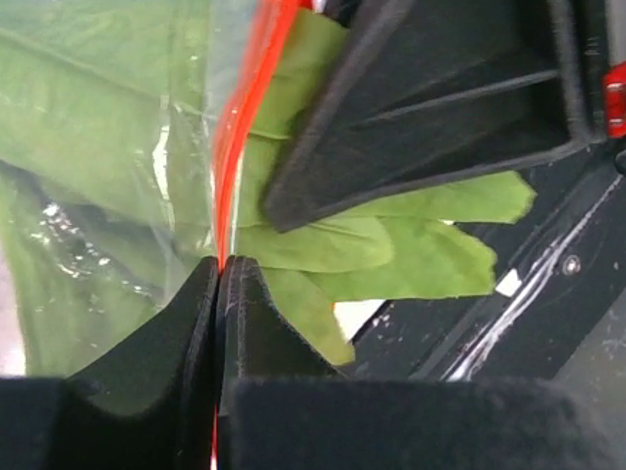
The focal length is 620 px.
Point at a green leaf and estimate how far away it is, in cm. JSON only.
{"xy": [440, 267], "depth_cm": 18.2}
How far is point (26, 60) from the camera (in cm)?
19.6
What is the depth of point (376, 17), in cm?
13.5
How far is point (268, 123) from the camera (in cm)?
16.9
